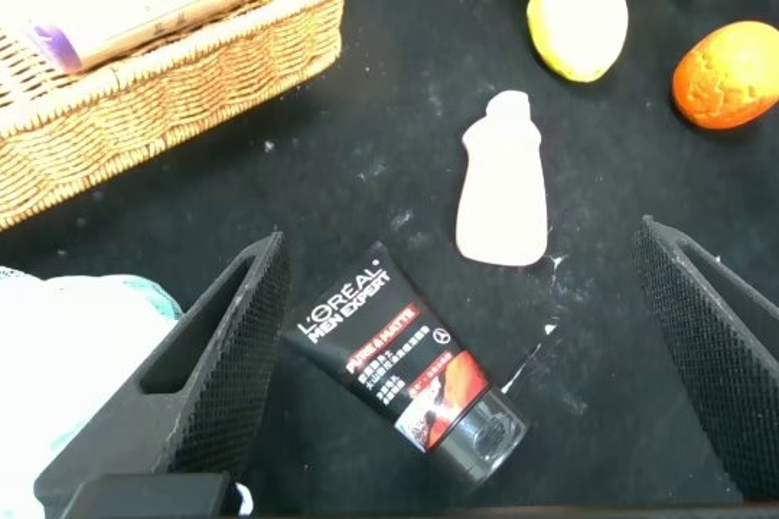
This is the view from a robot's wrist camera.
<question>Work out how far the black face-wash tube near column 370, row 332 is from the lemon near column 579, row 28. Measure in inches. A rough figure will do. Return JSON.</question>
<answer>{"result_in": 10}</answer>
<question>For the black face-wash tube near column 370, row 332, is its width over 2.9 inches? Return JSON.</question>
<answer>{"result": false}</answer>
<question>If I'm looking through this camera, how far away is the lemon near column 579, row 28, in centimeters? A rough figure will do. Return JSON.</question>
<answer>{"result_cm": 31}</answer>
